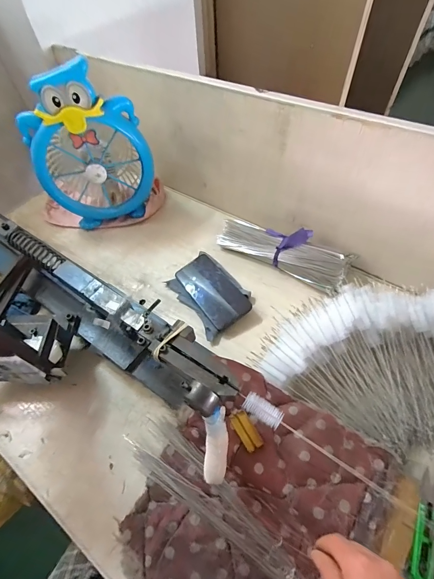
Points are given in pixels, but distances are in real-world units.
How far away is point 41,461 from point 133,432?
13.9 cm

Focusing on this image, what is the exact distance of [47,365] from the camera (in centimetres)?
43.0

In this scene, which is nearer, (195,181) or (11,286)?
(11,286)

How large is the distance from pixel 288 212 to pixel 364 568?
0.531m

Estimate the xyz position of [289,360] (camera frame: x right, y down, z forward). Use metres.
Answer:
(0.103, 0.100, 0.432)

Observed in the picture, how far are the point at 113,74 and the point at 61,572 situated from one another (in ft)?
2.738

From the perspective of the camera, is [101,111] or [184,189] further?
[184,189]

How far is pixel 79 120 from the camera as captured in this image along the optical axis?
53.7 cm

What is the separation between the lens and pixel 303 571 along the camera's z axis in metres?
0.353

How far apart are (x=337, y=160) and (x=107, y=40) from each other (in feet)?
2.458

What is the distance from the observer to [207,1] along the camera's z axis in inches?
49.33

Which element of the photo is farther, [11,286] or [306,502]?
[11,286]

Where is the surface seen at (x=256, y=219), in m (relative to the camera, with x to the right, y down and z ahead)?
(0.088, -0.156, 0.680)

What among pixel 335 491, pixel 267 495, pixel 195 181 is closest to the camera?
pixel 335 491

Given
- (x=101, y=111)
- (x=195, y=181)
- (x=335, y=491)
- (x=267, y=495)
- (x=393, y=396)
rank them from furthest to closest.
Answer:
(x=195, y=181) → (x=101, y=111) → (x=393, y=396) → (x=267, y=495) → (x=335, y=491)

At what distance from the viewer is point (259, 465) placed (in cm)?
37.7

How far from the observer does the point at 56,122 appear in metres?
0.524

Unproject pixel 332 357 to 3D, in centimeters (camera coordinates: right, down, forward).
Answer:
(16.9, 9.9, 44.4)

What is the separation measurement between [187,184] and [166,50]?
53.1 cm

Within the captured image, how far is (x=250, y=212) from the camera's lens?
0.679 meters

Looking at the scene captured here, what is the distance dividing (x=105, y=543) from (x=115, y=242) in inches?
21.04

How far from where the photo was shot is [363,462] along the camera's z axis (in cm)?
36.8

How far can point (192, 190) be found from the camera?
0.740 metres
